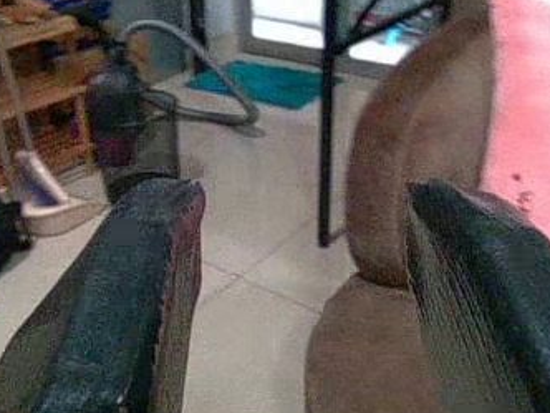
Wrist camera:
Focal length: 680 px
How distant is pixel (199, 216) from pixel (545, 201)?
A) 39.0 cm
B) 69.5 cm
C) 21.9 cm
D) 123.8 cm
B
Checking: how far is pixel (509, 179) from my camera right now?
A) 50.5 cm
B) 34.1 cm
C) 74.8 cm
C
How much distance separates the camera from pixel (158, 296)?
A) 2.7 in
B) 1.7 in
A
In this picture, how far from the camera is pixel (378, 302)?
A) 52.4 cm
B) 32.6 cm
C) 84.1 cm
C
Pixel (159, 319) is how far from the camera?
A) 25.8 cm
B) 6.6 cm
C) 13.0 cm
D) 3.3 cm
B
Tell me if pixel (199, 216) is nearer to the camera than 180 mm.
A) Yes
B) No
A
